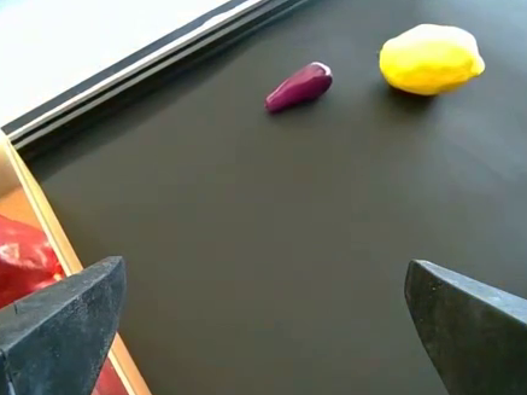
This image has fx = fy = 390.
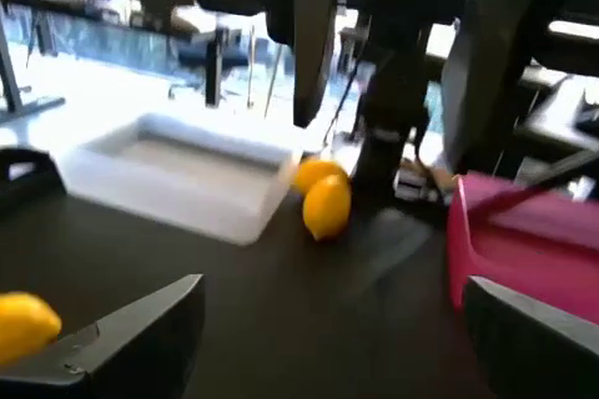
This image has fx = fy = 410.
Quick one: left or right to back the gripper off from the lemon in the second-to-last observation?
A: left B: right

A

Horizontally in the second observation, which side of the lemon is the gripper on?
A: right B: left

A

